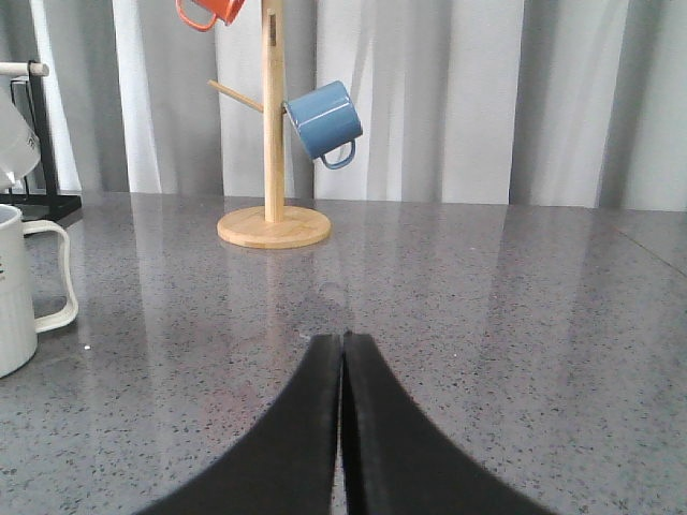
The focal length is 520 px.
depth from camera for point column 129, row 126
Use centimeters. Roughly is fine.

Approximately 71 cm

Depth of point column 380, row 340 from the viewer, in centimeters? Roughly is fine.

Approximately 37 cm

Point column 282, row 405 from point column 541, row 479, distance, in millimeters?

Approximately 220 mm

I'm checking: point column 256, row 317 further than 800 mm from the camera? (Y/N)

N

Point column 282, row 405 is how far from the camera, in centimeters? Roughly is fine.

Approximately 8 cm

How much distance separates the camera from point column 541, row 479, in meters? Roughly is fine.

Approximately 0.26 m

